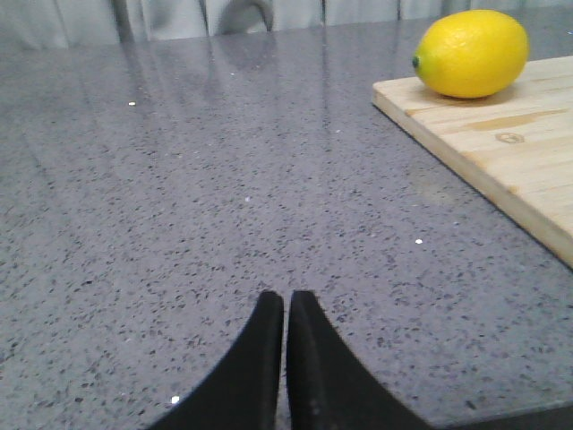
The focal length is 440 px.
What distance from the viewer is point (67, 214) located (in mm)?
276

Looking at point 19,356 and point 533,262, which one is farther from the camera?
point 533,262

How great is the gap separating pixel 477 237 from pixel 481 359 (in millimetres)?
80

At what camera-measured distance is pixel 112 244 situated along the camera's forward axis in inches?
9.77

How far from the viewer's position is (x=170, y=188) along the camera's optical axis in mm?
297

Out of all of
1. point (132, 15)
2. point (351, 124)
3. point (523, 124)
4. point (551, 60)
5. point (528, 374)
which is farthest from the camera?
point (132, 15)

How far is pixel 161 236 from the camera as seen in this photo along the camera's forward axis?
9.93 inches

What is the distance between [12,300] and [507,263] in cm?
24.1

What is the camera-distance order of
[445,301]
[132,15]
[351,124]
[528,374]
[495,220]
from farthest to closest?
[132,15]
[351,124]
[495,220]
[445,301]
[528,374]

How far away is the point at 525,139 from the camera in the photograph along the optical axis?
0.958ft

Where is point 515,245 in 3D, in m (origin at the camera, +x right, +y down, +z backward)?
(0.118, 0.025, -0.230)

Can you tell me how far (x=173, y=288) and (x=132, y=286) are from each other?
0.84 inches

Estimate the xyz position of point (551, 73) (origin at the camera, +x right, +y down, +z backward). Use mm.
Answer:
(237, -111, -400)

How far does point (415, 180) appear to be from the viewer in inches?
11.40

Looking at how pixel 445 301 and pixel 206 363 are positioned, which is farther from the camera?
pixel 445 301

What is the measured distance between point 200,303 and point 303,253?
0.059 meters

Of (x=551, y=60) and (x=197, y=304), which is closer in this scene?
(x=197, y=304)

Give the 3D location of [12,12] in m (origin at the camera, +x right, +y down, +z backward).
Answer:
(-0.381, -0.255, -0.617)

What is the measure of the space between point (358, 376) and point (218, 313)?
0.453 ft

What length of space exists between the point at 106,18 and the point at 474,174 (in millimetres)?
584

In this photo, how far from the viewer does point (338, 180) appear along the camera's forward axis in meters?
0.295

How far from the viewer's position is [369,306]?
0.199 meters

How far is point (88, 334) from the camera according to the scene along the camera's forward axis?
19.4cm
